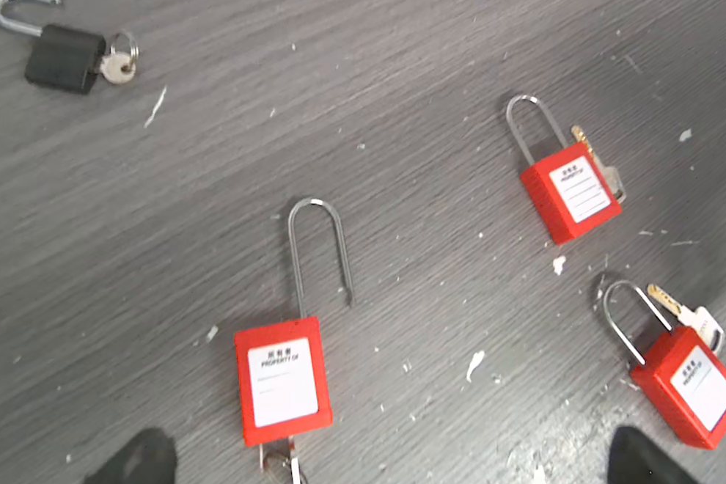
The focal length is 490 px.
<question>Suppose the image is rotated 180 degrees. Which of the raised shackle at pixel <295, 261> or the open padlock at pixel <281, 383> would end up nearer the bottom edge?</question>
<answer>the raised shackle</answer>
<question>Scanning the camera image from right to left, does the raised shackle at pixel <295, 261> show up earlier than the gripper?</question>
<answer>no</answer>
